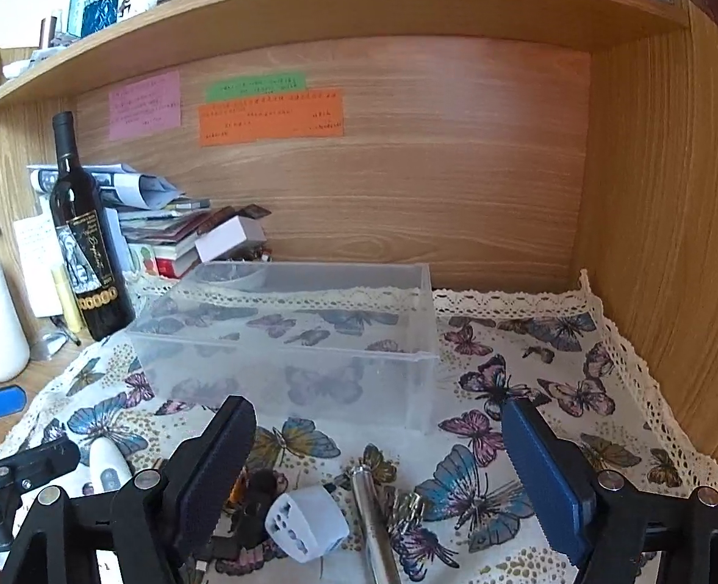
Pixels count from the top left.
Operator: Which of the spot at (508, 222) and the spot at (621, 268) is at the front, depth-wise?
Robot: spot at (621, 268)
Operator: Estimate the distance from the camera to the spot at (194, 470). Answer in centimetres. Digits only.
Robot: 7.1
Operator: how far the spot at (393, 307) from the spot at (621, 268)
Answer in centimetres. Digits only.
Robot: 26.4
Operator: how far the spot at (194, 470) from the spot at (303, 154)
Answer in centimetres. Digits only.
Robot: 45.1
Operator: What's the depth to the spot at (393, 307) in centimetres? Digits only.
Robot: 44.4
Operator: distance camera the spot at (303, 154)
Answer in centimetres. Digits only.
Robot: 46.5
